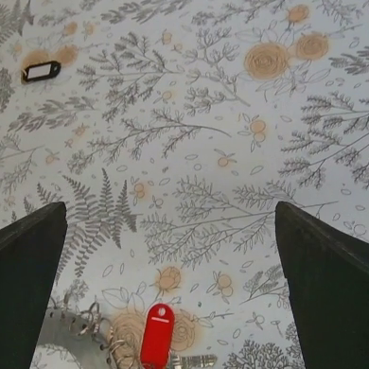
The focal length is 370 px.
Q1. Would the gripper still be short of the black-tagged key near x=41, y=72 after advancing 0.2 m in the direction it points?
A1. yes

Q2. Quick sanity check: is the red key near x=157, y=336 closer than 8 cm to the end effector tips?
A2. no

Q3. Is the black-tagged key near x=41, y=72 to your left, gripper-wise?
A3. yes

